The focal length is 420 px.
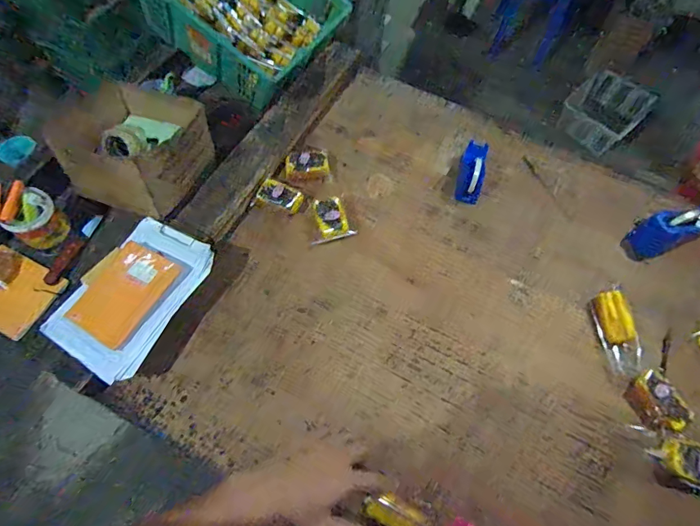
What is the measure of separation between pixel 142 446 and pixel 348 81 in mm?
1127

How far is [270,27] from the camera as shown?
129.3cm

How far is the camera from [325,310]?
1016mm

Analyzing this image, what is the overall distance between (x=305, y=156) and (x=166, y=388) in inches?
26.82

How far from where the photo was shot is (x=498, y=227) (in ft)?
3.700

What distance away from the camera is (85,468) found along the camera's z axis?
0.788 m

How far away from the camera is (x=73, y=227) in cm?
103.4

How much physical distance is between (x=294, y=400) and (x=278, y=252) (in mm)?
369

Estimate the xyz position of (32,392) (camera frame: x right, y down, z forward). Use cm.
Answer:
(-62.4, 25.4, 82.3)

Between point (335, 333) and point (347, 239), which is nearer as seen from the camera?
point (335, 333)

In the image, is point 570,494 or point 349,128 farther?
point 349,128

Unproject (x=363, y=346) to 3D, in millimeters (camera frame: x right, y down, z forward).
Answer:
(32, 192, 967)

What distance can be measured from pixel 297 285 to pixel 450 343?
1.288 ft

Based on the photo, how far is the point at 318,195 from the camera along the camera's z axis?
1.125 metres

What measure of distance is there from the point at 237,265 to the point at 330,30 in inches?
30.19

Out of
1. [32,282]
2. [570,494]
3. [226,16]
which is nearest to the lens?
[570,494]

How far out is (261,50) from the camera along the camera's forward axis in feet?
4.106

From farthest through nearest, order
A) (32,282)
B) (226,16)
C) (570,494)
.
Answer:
(226,16), (32,282), (570,494)

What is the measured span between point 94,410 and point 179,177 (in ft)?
1.819

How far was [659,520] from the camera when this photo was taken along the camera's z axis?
820 mm

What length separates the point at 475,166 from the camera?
1106 mm

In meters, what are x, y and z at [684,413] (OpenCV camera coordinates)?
(0.699, 0.313, 0.884)

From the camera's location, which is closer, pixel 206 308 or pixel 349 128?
pixel 206 308
